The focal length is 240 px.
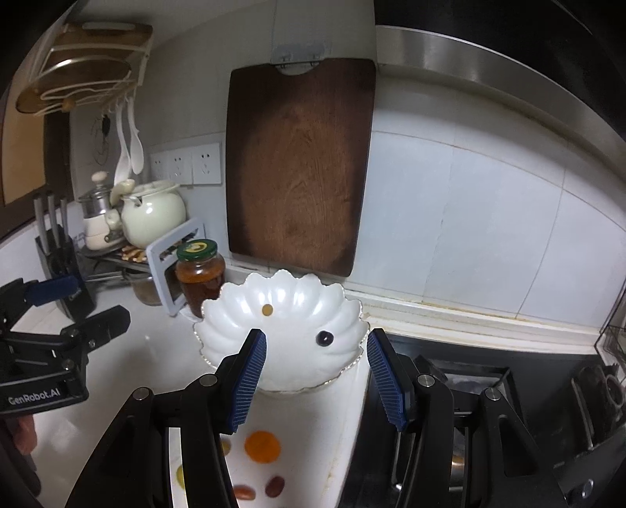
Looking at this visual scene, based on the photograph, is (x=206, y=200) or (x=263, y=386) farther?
(x=206, y=200)

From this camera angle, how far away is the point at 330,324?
17.75 inches

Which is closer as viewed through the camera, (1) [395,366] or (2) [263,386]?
(1) [395,366]

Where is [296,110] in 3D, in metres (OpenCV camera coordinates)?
(-0.033, -0.263, 0.337)

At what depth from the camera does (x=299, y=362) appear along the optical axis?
37.9 cm

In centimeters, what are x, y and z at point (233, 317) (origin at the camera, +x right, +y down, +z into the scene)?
(-15.9, 9.4, 43.8)

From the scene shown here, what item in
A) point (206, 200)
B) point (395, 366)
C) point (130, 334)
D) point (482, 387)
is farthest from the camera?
point (206, 200)

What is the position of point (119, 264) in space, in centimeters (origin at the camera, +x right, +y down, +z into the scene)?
(-43.0, -0.9, 39.7)

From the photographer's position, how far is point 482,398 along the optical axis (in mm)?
61

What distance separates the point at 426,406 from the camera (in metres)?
0.064

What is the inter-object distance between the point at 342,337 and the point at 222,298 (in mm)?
235

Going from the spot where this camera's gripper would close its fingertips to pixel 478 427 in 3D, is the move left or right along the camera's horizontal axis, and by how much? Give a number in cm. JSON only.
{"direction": "right", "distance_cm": 5.3}

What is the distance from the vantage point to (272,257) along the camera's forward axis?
0.482 m

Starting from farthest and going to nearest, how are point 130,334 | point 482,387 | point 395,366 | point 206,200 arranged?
point 206,200, point 130,334, point 482,387, point 395,366

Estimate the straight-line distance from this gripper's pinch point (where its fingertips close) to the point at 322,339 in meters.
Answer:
0.289

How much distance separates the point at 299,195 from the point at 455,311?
1.296ft

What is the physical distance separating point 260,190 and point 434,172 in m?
0.311

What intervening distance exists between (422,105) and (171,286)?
574 mm

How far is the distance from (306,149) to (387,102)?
16.1 centimetres

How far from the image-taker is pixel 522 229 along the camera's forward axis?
332mm

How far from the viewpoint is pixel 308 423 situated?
0.288m

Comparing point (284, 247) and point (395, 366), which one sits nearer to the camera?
point (395, 366)

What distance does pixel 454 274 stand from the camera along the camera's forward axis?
0.421 metres

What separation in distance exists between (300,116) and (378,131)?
0.432 feet

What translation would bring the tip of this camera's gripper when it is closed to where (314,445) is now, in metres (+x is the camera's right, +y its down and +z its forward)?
(-0.003, 0.198, 0.129)

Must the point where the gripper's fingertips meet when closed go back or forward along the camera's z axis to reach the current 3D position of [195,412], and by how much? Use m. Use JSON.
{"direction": "back", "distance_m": 0.071}

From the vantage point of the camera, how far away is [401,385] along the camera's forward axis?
0.074m
